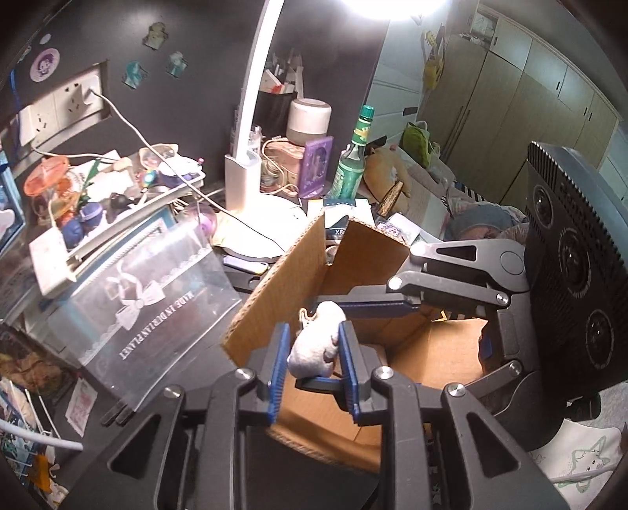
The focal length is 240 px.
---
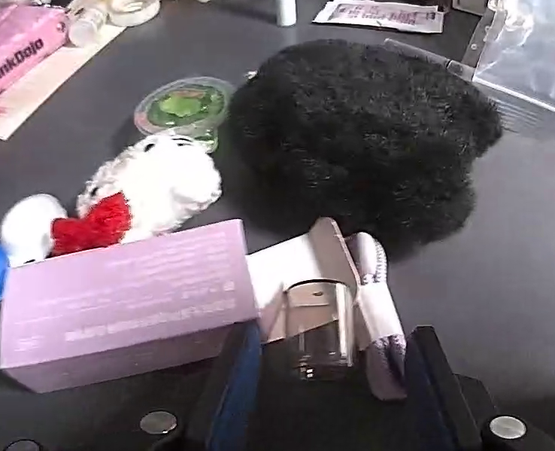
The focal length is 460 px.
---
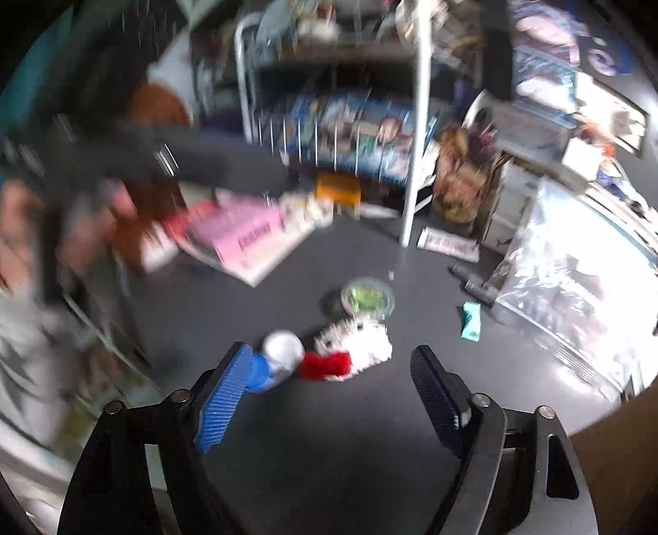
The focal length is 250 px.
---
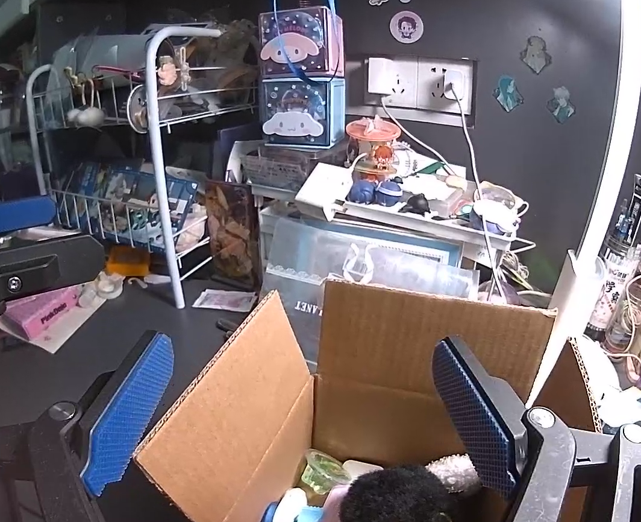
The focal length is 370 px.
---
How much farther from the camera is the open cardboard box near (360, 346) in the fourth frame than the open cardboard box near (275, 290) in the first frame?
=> 6.1 cm
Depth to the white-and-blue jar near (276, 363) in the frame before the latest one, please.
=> 19.1 cm
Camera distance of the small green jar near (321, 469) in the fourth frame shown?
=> 24.6 cm
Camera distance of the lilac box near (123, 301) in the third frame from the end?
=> 13.0 cm
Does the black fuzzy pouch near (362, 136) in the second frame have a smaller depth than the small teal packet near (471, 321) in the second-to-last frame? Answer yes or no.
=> yes
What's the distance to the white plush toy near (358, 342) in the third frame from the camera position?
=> 18.0 cm
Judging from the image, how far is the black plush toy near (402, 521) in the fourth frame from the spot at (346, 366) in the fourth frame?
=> 11.0 cm
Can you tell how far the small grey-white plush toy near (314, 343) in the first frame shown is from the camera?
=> 10.6 cm
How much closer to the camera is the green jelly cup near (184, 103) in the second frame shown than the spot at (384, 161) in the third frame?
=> 9.0 cm
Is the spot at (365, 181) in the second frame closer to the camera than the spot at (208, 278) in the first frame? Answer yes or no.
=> yes
